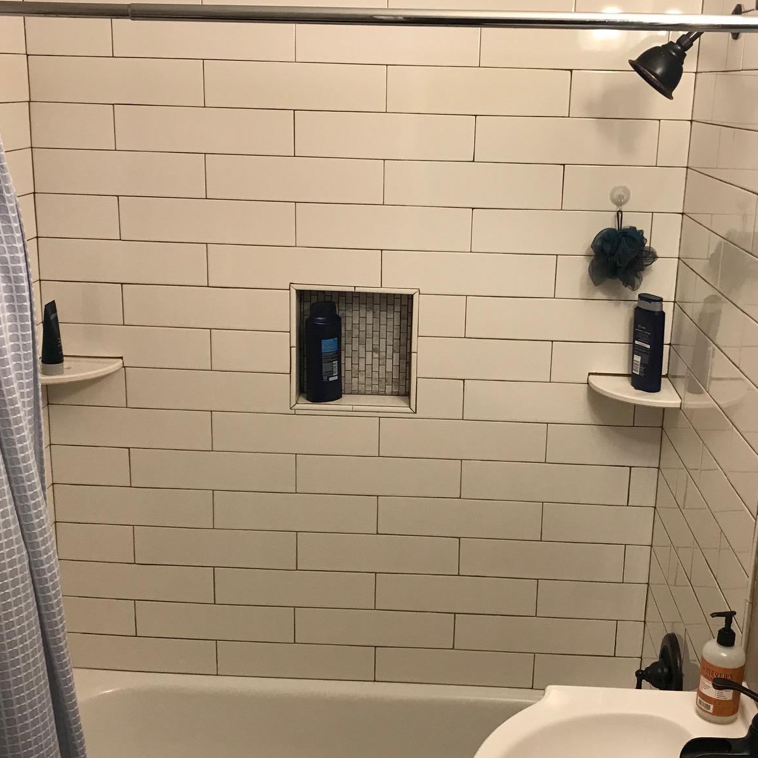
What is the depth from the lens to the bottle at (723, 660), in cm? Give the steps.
Edges: (728, 610), (715, 723)
Real size parallel to the image plane ≈ 18.2 cm
Size in pixels = √((728 − 715)² + (723 − 610)²) = 114 px
Focal length ≈ 1060 px
Distance = focal length × real size / size in pixels = 1060 × 18.2 / 114 = 169.2 cm
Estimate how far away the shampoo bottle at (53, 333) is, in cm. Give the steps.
Edges: (52, 300), (52, 375)
Real size parallel to the image plane ≈ 17.0 cm
Size in pixels = 375 − 300 = 75 px
Distance = focal length × real size / size in pixels = 1060 × 17.0 / 75 = 240.3 cm
